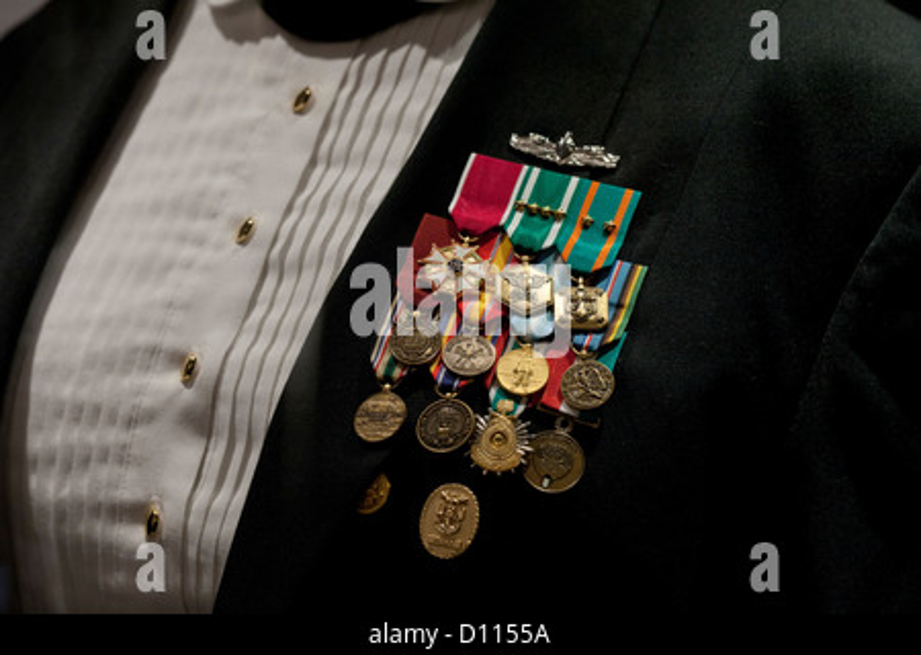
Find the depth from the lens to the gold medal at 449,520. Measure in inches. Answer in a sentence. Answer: The distance from the camera to the gold medal at 449,520 is 17.3 in.
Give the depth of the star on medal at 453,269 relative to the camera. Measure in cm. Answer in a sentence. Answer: Seen from the camera, the star on medal at 453,269 lies at a depth of 46.6 cm.
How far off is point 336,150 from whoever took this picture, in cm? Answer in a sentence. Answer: Point 336,150 is at a depth of 50.2 cm.
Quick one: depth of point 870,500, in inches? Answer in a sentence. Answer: Along the camera's viewing axis, point 870,500 is 16.7 in out.
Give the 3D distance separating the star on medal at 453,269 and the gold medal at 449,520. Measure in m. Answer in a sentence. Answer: The gold medal at 449,520 lies at a distance from the star on medal at 453,269 of about 0.092 m.
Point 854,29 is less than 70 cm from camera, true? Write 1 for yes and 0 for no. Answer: 1
